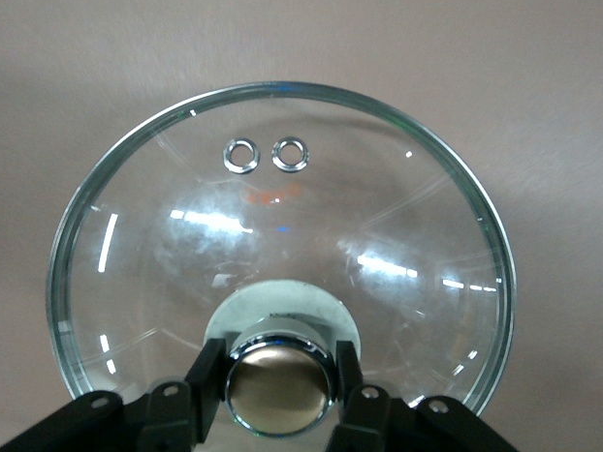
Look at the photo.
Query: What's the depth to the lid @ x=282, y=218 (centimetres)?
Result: I'd say 22.1 cm.
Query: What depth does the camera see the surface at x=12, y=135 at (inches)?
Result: The camera is 9.7 in from the surface at x=12, y=135.
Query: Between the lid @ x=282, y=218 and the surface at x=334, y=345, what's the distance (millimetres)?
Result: That's roughly 84 mm.
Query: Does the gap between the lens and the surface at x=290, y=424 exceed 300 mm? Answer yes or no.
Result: No.
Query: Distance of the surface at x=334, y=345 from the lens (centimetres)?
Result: Around 16.6 cm.
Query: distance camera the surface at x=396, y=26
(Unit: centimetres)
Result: Maybe 22.3 cm.
